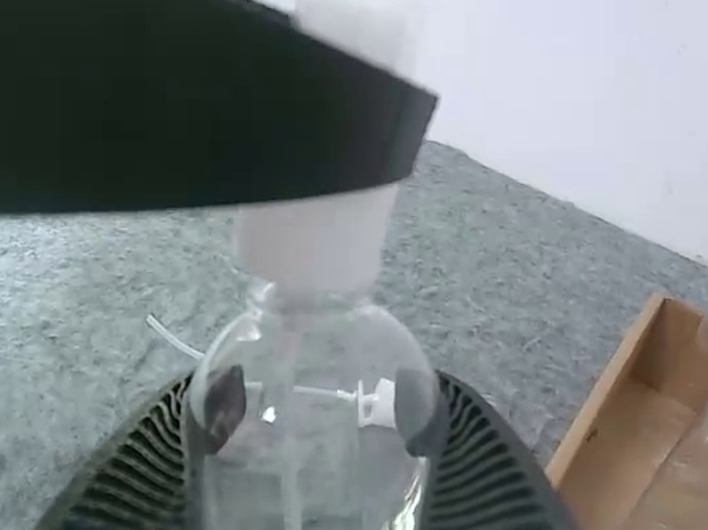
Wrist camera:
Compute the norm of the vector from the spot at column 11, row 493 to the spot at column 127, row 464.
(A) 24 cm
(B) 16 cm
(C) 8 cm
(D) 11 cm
B
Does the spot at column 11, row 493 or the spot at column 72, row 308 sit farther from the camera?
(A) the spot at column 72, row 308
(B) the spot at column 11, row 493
A
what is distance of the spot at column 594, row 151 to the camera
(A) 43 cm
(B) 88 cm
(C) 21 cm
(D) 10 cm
A
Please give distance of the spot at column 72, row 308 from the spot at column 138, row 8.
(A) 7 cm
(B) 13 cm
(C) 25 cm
C
